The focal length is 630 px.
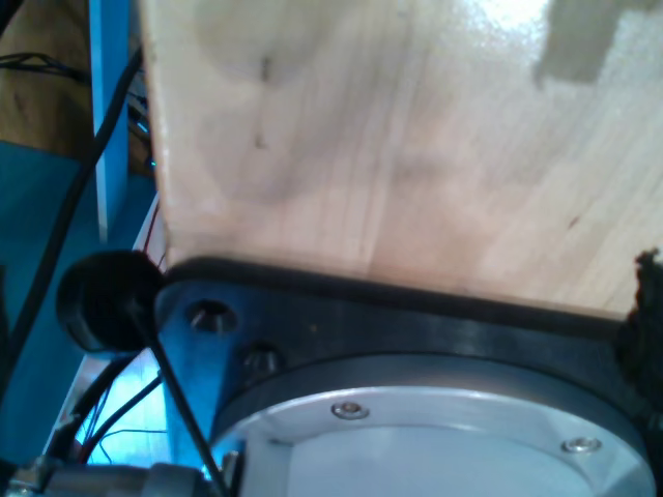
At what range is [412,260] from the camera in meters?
0.131

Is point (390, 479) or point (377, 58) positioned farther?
point (390, 479)

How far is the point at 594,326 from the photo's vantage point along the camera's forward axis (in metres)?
0.138

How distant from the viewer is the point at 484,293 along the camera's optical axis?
137 millimetres

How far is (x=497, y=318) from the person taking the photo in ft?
0.447

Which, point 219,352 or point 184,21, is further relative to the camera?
point 219,352

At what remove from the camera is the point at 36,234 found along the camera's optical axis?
3.631ft

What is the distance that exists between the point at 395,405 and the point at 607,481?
2.38 inches

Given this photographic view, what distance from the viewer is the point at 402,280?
136 millimetres

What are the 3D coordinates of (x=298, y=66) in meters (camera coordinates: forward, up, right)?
(0.102, 0.030, -0.005)

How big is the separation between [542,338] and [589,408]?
22mm

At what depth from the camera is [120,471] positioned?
0.160 m

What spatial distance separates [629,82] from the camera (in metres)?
0.099

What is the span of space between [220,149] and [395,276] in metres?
0.046

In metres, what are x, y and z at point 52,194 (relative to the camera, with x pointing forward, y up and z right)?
(1.160, 0.106, -0.505)

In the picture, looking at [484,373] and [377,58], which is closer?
[377,58]

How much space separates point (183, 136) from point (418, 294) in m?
0.059

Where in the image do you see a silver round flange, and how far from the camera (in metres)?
(435, 446), 0.142 metres
